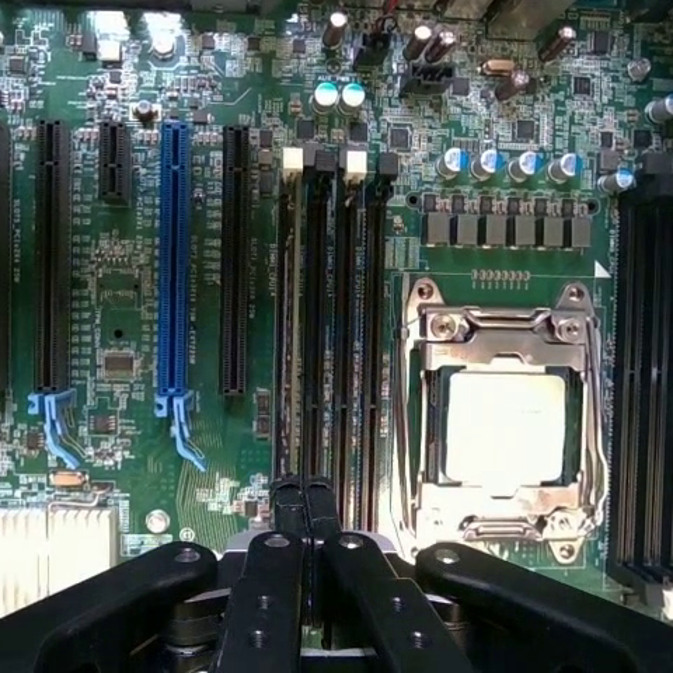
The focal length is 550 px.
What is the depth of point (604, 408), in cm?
20.1
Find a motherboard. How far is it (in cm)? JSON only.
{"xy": [163, 262], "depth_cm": 18.6}
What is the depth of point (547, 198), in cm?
19.7
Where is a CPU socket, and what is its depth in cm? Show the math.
Position in the image: (499, 447)
Opposite edges: (497, 540), (505, 309)
Apparent size = sqrt((505 - 497)^2 + (540 - 309)^2) = 231 px
True size ≈ 8.2 cm
Distance from the camera = focal length * true size / apparent size = 550 * 8.2 / 231 = 19.5 cm
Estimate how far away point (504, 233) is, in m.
0.191
